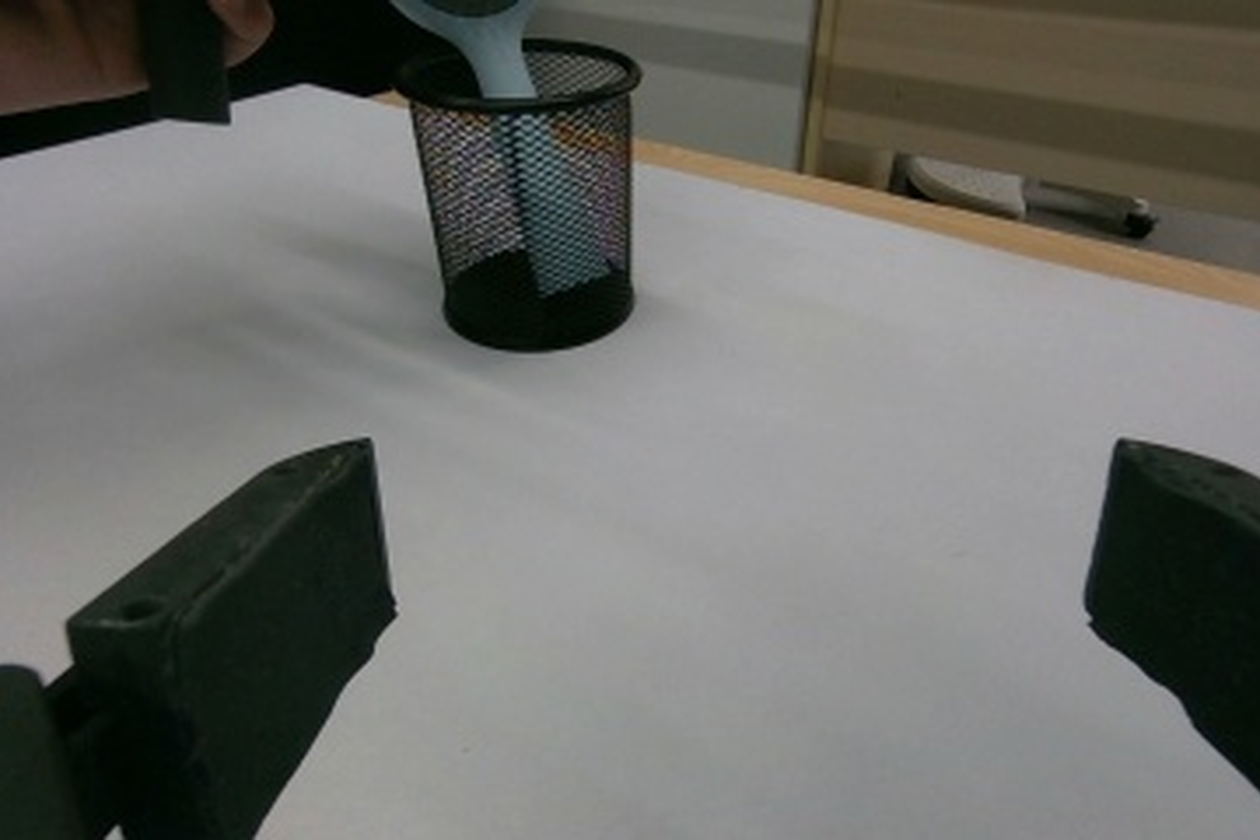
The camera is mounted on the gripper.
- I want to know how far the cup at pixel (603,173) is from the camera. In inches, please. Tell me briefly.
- The cup at pixel (603,173) is at a depth of 11.0 in.
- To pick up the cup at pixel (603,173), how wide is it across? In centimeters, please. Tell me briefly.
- Side to side, the width of the cup at pixel (603,173) is about 7.6 cm.
